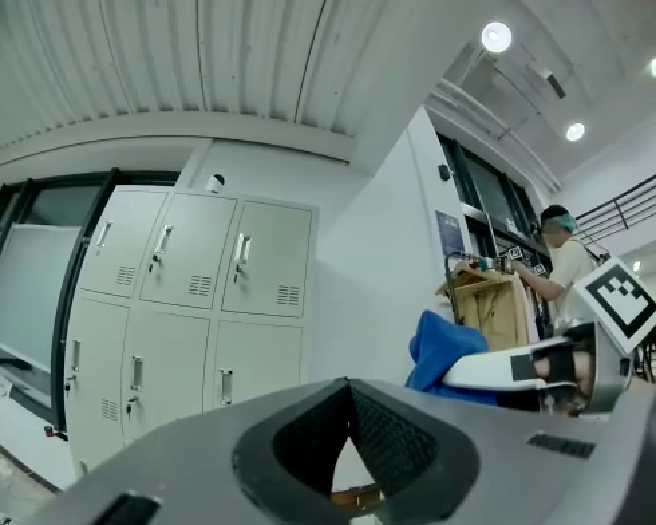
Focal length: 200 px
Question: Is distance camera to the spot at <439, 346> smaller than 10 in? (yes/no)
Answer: Yes.

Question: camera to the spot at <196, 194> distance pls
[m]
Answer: About 0.712 m.

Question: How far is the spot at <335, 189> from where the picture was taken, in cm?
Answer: About 148.0 cm.

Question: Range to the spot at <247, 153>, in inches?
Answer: About 55.8 in.

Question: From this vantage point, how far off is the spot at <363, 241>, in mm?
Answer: About 1364 mm.

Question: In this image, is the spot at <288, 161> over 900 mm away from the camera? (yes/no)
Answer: Yes.

